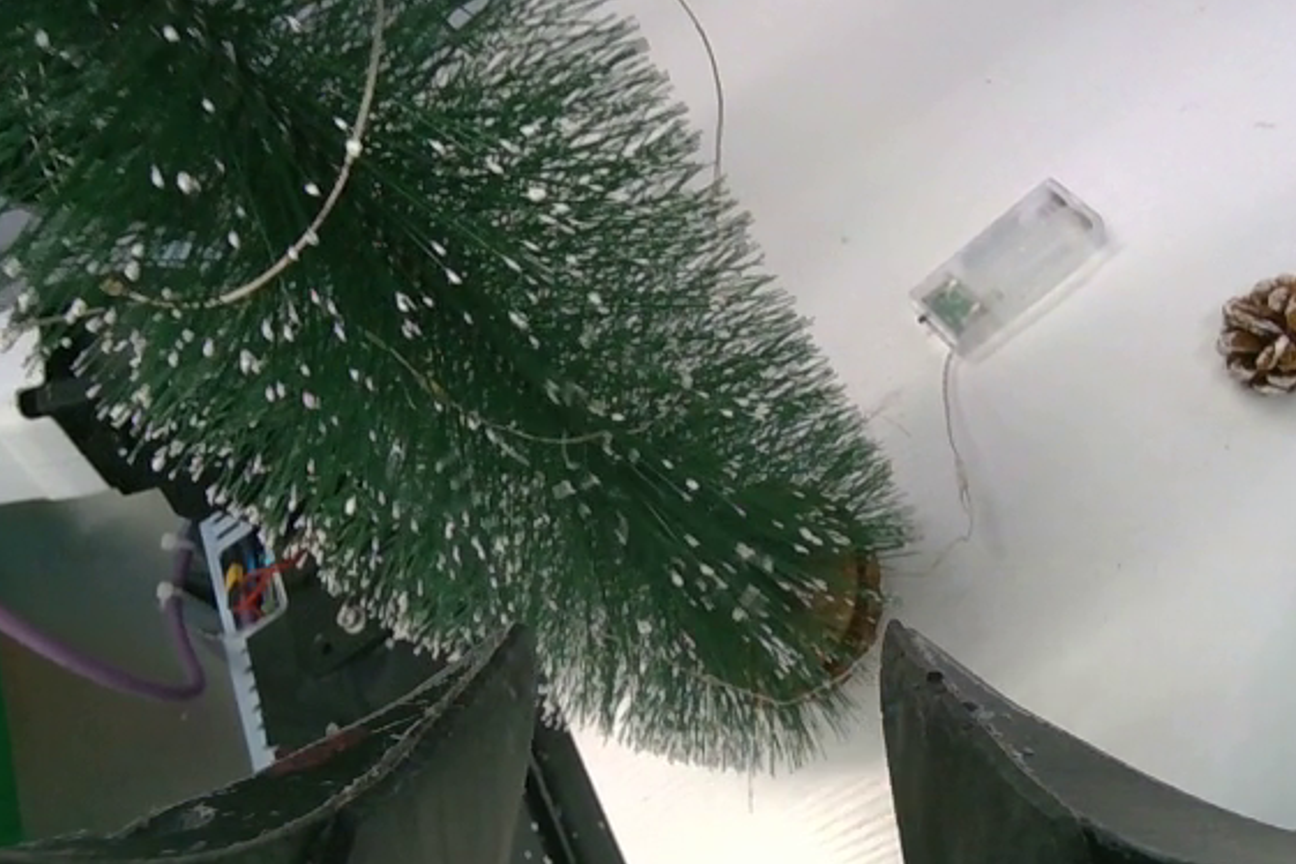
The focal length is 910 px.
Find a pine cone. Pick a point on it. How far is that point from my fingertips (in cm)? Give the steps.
Where the fingertips would meet: at (709, 648), depth ≈ 14.9 cm
Pine cone: at (1290, 333), depth ≈ 31.1 cm
Ahead = object depth - fingertip depth = 31.1 - 14.9 = 16.2 cm
Right of the fingertips ≈ 19.7 cm
Down from the fingertips ≈ -8.6 cm
Straight-line distance = sqrt(ahead^2 + right^2 + down^2) = sqrt(16.2^2 + 19.7^2 + (-8.6)^2) = 26.9 cm
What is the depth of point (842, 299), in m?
0.412
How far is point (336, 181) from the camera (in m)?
0.154
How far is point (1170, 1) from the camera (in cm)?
40.3
